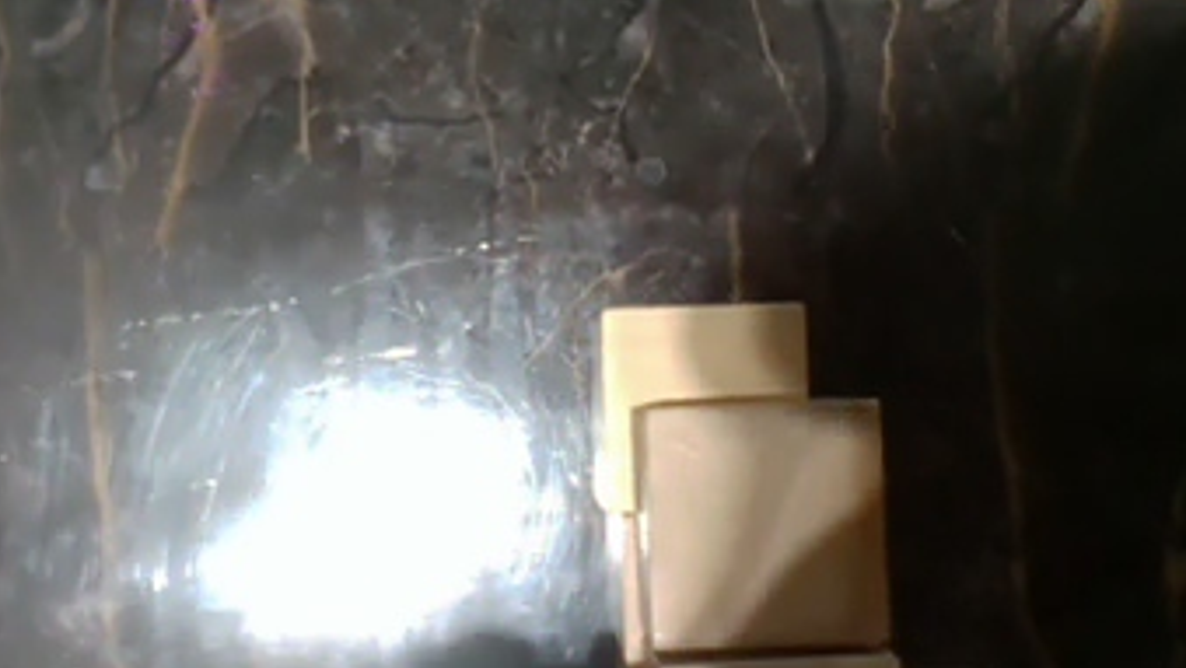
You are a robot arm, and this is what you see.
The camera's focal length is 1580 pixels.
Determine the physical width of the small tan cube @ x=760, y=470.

3.0 cm

